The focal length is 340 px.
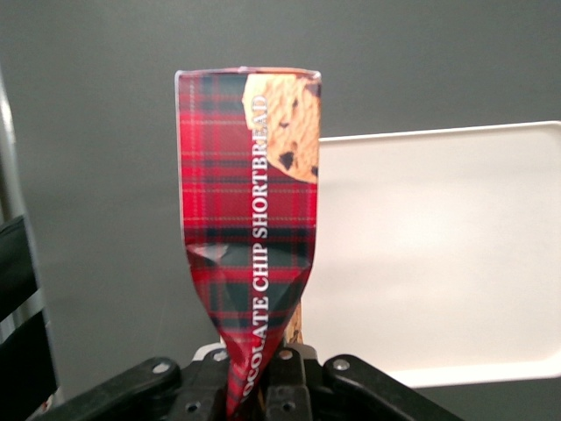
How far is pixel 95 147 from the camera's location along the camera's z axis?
0.367m

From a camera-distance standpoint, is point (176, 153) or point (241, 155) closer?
point (241, 155)

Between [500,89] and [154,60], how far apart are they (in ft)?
1.187

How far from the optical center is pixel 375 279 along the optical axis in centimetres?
37.6

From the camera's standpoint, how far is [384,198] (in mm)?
364

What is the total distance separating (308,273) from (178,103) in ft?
0.203

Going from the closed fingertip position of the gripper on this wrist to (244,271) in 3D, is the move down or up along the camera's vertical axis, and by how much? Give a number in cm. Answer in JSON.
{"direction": "up", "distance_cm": 3.5}

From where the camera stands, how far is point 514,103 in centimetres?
34.9

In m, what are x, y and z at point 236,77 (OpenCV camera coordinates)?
(-0.013, -0.039, 0.096)

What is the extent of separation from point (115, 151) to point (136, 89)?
0.228ft

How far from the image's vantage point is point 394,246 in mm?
370

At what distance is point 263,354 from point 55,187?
36.9 cm

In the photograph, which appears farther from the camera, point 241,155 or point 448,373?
point 448,373

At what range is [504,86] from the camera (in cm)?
34.8

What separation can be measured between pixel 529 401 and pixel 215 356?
432 millimetres

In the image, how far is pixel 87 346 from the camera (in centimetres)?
39.6

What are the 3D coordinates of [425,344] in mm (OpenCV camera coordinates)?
(161, 146, 382)

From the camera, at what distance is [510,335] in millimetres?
373

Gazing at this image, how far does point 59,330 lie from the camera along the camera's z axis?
393 millimetres

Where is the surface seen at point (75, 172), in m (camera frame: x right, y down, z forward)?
(-0.227, -0.047, 0.370)

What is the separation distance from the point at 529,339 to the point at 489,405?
0.088 metres

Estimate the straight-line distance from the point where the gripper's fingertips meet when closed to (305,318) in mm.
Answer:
232

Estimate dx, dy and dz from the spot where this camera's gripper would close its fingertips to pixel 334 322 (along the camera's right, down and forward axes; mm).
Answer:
(70, 69, 220)

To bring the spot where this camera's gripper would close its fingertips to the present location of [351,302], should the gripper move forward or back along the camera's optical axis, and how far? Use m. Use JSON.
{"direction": "forward", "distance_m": 0.217}
